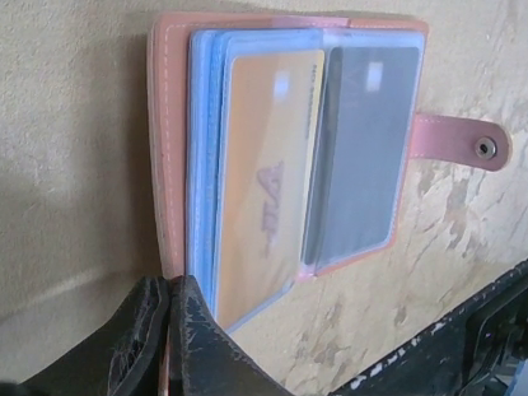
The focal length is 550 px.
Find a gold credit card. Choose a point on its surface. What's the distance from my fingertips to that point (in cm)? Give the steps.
Where the fingertips would meet: at (170, 289), depth ≈ 14.8 cm
Gold credit card: at (275, 92), depth ≈ 15.8 cm
Forward = object depth - fingertip depth = 15.8 - 14.8 = 1.0 cm
Right of the fingertips ≈ 3.0 cm
Down from the fingertips ≈ -5.5 cm
Total distance = sqrt(forward^2 + right^2 + down^2) = sqrt(1.0^2 + 3.0^2 + (-5.5)^2) = 6.3 cm
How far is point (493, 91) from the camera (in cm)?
30.6
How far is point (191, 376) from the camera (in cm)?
7.9
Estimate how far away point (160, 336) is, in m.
0.103
